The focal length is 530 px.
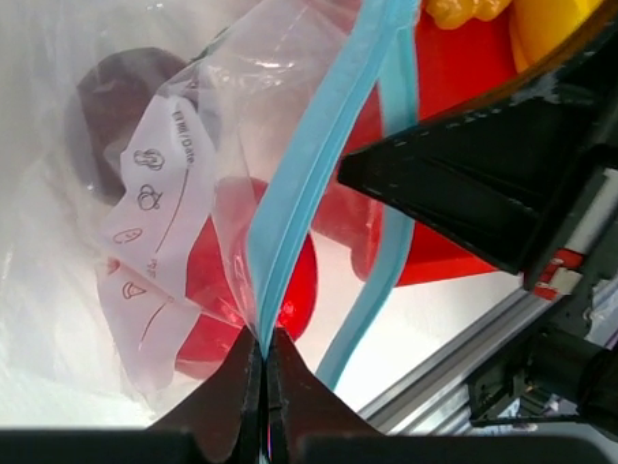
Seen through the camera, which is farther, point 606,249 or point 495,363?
point 495,363

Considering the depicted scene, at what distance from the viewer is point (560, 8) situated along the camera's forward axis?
36.1 centimetres

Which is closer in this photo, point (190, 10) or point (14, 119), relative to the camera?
point (14, 119)

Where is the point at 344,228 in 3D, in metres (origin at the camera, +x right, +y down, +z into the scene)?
(0.020, -0.002, 0.314)

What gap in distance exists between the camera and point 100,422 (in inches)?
11.52

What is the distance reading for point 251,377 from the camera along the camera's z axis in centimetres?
10.0

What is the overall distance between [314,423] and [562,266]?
13.1cm

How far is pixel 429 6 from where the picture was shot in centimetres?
34.5

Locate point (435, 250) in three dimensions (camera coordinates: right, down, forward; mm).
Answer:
(78, 12, 333)

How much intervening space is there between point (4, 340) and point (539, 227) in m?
0.246

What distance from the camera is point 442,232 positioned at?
0.211 metres

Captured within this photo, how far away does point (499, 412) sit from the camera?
21.51 inches

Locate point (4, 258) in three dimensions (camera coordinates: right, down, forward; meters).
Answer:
(-0.146, 0.012, 0.244)

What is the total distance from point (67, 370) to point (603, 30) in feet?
0.908

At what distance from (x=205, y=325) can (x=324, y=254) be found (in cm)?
20.1

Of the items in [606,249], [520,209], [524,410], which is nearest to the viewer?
[606,249]

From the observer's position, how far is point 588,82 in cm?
17.0

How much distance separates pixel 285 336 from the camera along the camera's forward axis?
5.08 inches

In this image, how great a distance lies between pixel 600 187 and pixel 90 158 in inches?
8.31

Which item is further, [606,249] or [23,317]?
[23,317]

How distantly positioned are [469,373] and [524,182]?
1.180 ft

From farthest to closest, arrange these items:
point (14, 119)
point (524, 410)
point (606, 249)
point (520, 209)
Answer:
point (524, 410)
point (14, 119)
point (520, 209)
point (606, 249)

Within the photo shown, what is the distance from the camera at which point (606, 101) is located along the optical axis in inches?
6.57
